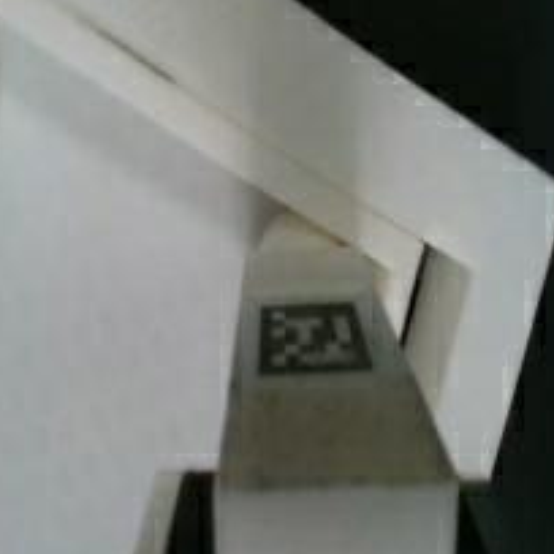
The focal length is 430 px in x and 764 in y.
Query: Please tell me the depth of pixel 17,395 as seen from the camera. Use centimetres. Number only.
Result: 14.8
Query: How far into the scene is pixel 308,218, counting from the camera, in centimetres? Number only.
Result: 11.6
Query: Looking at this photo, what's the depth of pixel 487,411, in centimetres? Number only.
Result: 12.3
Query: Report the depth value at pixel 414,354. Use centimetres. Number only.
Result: 13.5
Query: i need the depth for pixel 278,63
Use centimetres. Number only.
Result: 10.8
